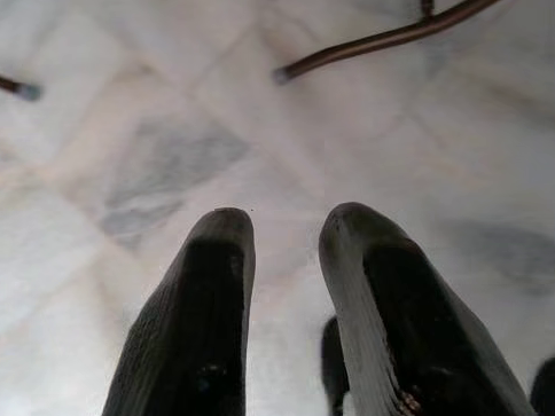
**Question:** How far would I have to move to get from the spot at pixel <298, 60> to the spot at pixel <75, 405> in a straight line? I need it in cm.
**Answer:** 64.3 cm

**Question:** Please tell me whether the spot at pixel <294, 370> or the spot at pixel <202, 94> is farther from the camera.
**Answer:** the spot at pixel <202, 94>

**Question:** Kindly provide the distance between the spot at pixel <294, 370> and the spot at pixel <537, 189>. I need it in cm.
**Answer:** 51.1 cm

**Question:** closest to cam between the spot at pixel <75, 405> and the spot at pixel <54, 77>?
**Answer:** the spot at pixel <75, 405>

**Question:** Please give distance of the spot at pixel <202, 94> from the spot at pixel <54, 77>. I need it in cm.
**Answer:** 26.5 cm

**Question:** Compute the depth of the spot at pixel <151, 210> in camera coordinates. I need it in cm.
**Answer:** 72.9 cm

